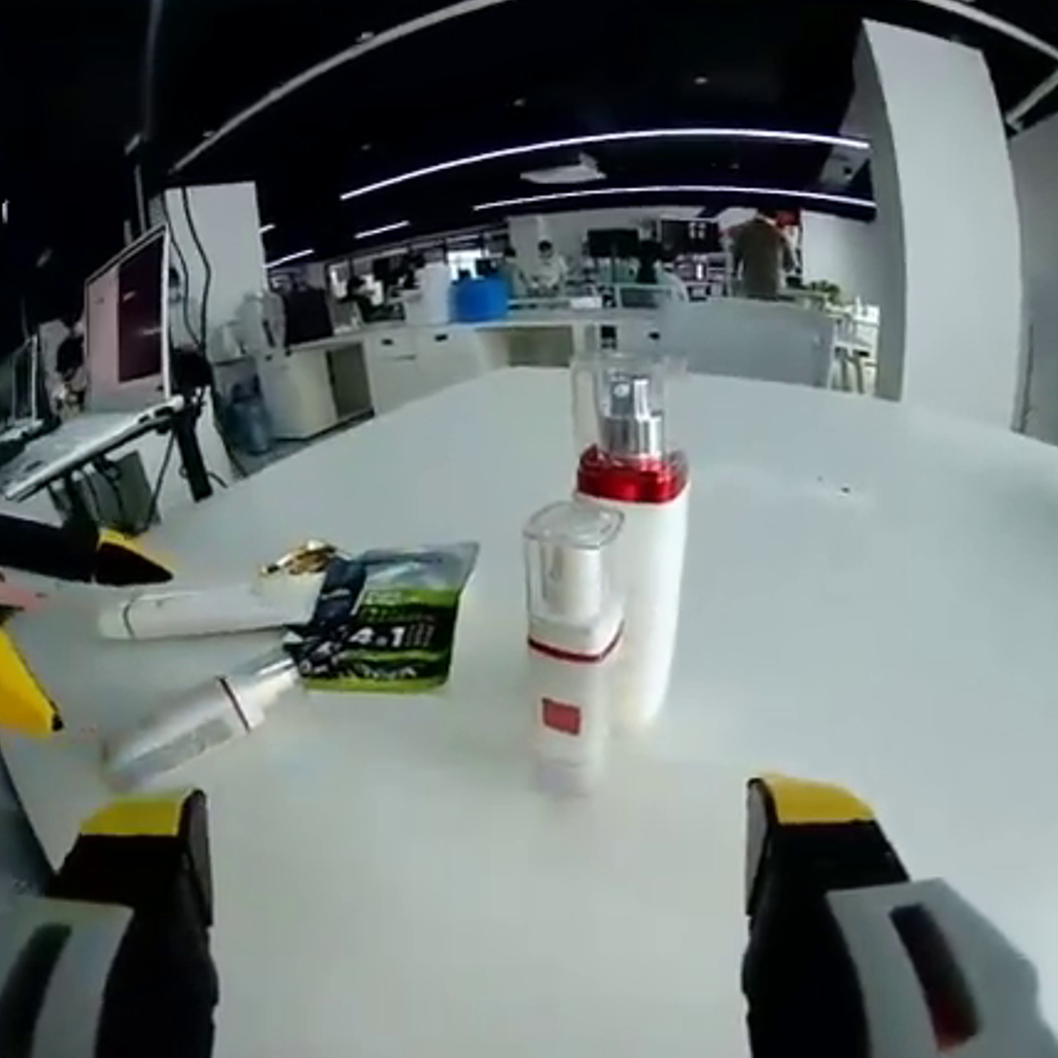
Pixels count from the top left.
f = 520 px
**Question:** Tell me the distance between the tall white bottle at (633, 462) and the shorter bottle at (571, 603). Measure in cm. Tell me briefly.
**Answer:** About 5 cm apart.

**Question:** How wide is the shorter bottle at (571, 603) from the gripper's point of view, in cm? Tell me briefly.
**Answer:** Probably around 3 cm.

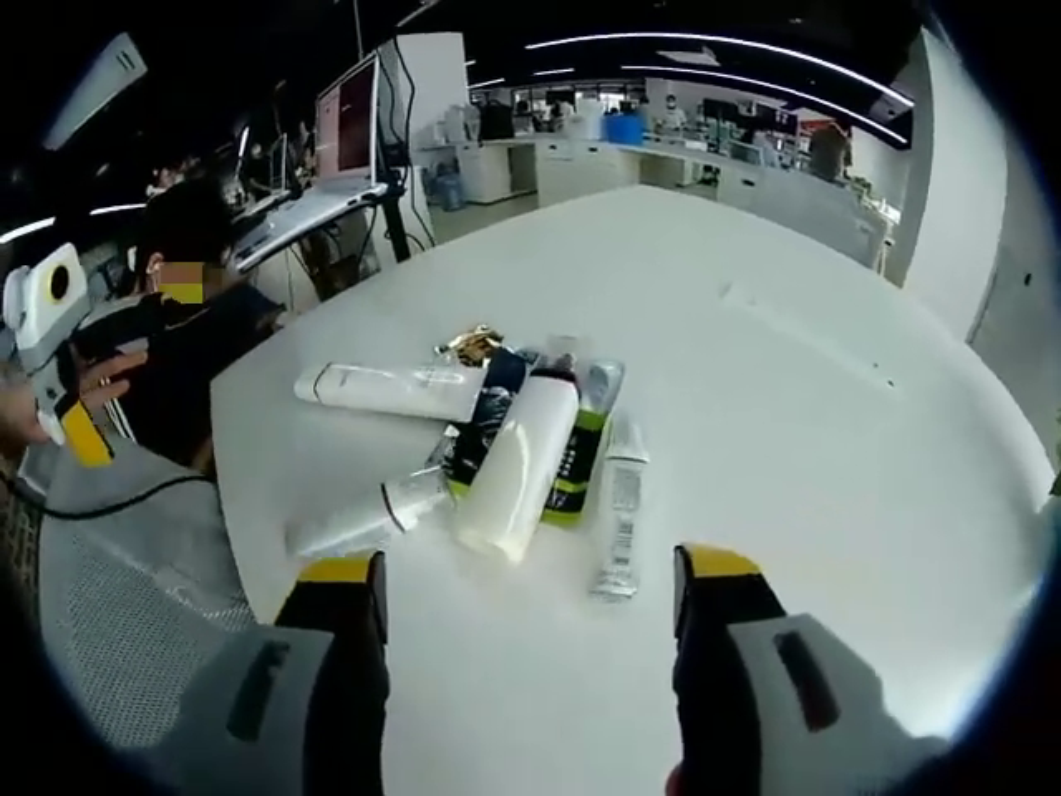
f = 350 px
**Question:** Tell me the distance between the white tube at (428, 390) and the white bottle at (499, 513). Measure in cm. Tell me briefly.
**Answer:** About 14 cm apart.

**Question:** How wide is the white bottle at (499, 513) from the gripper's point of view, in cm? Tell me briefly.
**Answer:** Probably around 4 cm.

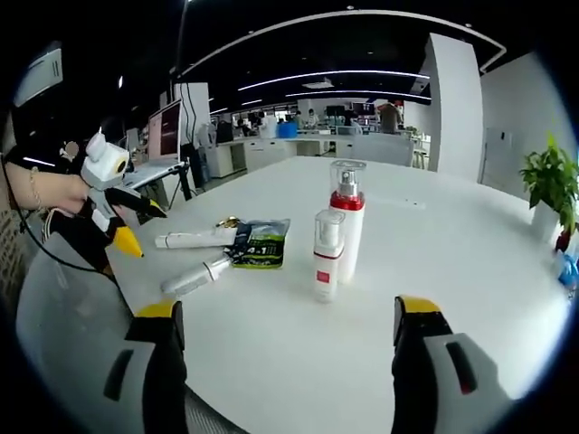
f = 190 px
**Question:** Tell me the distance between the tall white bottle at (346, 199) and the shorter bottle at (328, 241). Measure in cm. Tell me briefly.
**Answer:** About 5 cm apart.

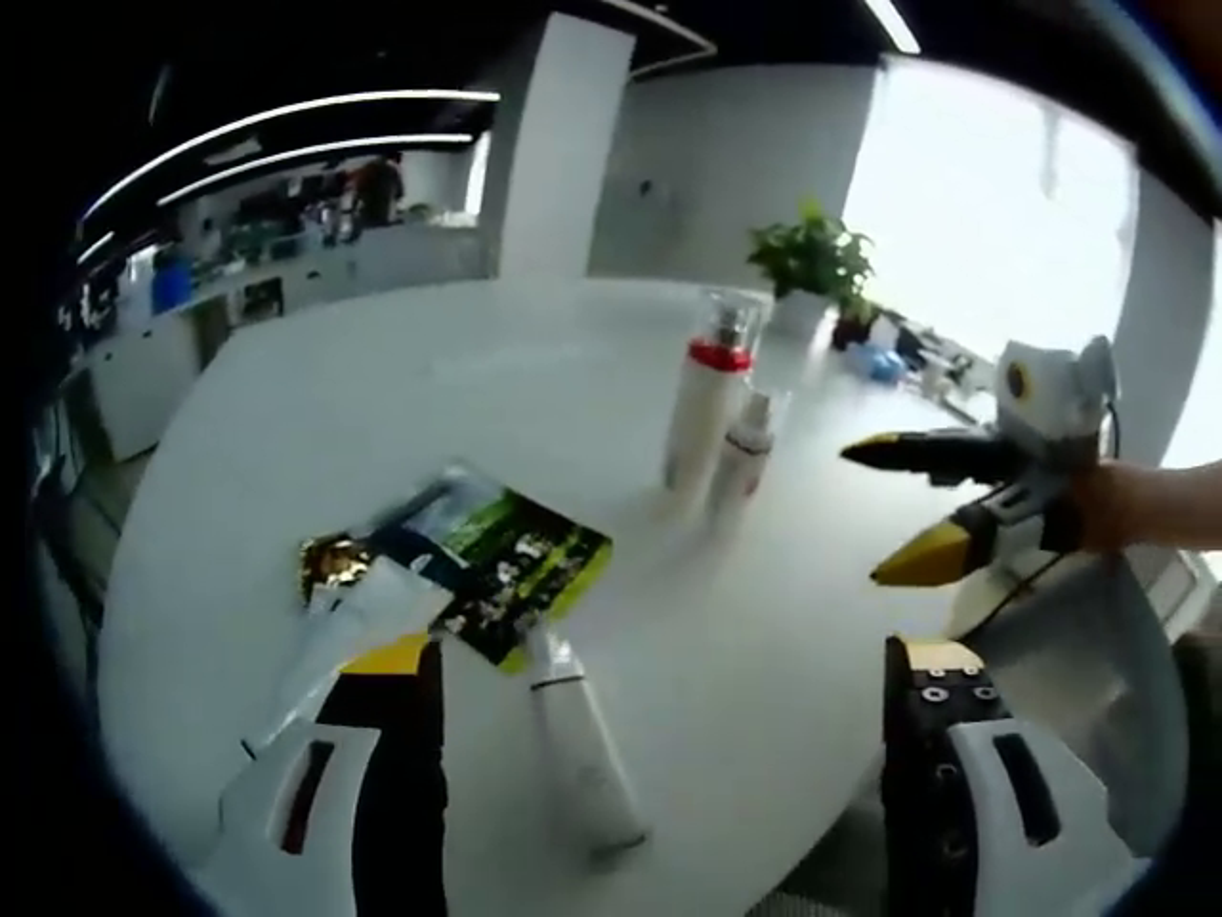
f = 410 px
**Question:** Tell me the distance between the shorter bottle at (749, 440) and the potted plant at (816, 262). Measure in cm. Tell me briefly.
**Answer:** About 83 cm apart.

